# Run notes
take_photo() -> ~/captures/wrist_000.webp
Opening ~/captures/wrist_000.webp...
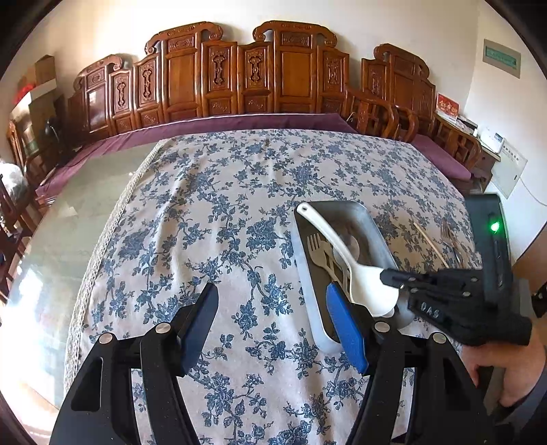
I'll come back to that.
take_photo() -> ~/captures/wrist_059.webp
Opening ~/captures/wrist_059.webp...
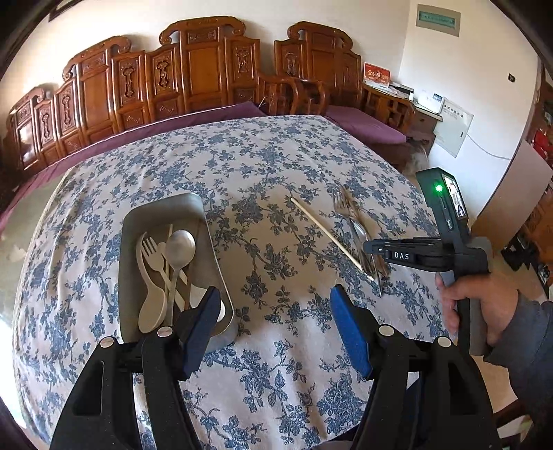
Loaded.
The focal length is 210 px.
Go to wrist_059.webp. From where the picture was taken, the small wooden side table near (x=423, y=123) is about 118.1 centimetres away.
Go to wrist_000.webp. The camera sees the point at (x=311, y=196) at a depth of 41.1 centimetres.
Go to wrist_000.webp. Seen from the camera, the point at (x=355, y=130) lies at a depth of 99.4 centimetres.
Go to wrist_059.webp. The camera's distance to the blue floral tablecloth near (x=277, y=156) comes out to 48.0 centimetres.
